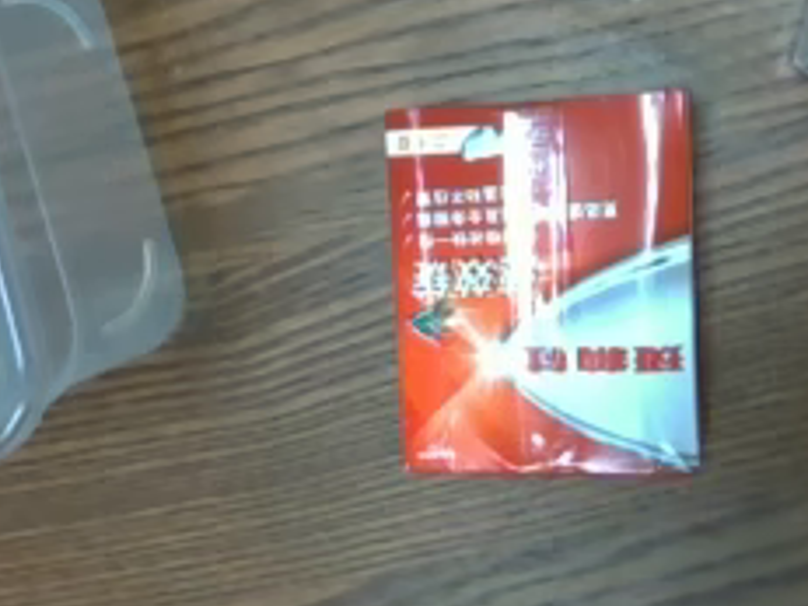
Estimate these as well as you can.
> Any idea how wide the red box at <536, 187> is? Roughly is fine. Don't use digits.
seven centimetres
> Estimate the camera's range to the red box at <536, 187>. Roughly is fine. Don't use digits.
twenty-six centimetres
